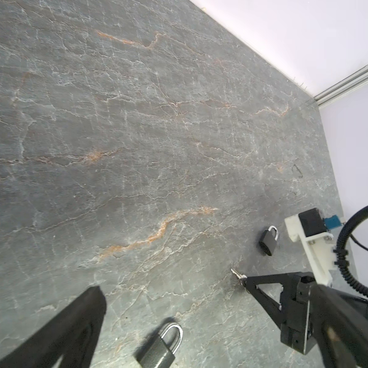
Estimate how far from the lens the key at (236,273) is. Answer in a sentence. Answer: It's 31.2 centimeters away.
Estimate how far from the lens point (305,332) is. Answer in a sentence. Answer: It's 20.8 centimeters away.
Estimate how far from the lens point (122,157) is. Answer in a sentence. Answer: It's 26.3 centimeters away.
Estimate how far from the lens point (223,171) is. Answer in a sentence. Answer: It's 35.3 centimeters away.
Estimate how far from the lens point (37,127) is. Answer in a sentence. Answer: It's 22.5 centimeters away.
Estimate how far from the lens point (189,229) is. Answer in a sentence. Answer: It's 28.9 centimeters away.
